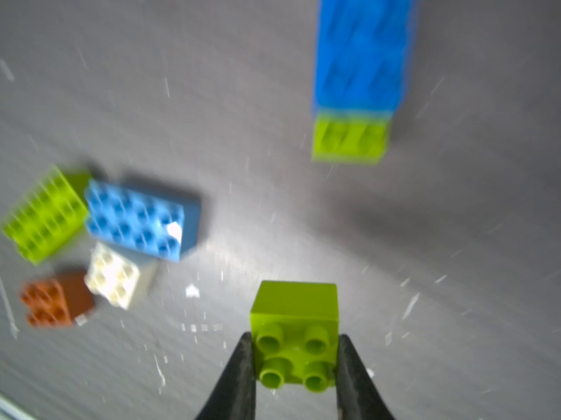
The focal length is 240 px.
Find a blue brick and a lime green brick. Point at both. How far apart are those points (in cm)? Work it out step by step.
Blue brick: at (134, 219), depth: about 14.6 cm
Lime green brick: at (295, 309), depth: about 8.0 cm
Offset in the image plane: about 10.6 cm
Depth offset = 14.6 - 8.0 = 6.6 cm
Total distance = sqrt(offset in the image plane^2 + depth offset^2) = sqrt(10.6^2 + 6.6^2) = 12.5 cm
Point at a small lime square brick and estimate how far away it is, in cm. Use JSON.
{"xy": [349, 137], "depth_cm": 10.4}
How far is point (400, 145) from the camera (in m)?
0.139
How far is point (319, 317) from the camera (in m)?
0.078
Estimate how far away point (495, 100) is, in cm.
12.9
